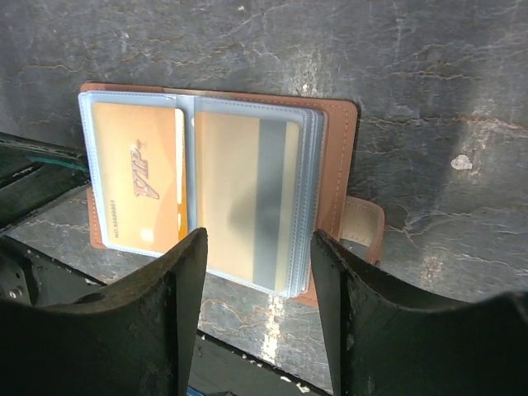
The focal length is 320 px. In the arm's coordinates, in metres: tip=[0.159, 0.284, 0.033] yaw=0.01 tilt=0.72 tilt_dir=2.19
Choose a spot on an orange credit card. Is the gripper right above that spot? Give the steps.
Orange credit card: pixel (138, 138)
Going straight down, the gripper lands at: (268, 228)
Offset right in the picture ≈ -0.074 m
Offset up in the picture ≈ 0.041 m
Picture right, in the arm's axes = (cos(yaw), sin(yaw)) = (cos(0.01), sin(0.01)) = (1.000, 0.010)
Picture up, in the arm's axes = (-sin(yaw), cos(yaw)) = (-0.010, 1.000)
Move = offset right * picture right + offset up * picture up = -0.074 * (1.000, 0.010) + 0.041 * (-0.010, 1.000) = (-0.074, 0.040) m
New position = tip + move = (0.159, 0.284) + (-0.074, 0.040) = (0.085, 0.324) m
Distance to move = sqrt((-0.074)^2 + 0.040^2) = 0.084 m
Lined up (within 0.02 m)? 0.084 >= 0.02, so no
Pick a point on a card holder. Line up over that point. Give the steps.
Card holder: pixel (361, 227)
Going straight down, the gripper lands at: (268, 228)
Offset right in the picture ≈ 0.043 m
Offset up in the picture ≈ 0.004 m
Picture right, in the arm's axes = (cos(yaw), sin(yaw)) = (cos(0.01), sin(0.01)) = (1.000, 0.010)
Picture up, in the arm's axes = (-sin(yaw), cos(yaw)) = (-0.010, 1.000)
Move = offset right * picture right + offset up * picture up = 0.043 * (1.000, 0.010) + 0.004 * (-0.010, 1.000) = (0.043, 0.004) m
New position = tip + move = (0.159, 0.284) + (0.043, 0.004) = (0.202, 0.288) m
Distance to move = sqrt(0.043^2 + 0.004^2) = 0.043 m
Lined up before the move (within 0.02 m)? 0.043 >= 0.02, so no
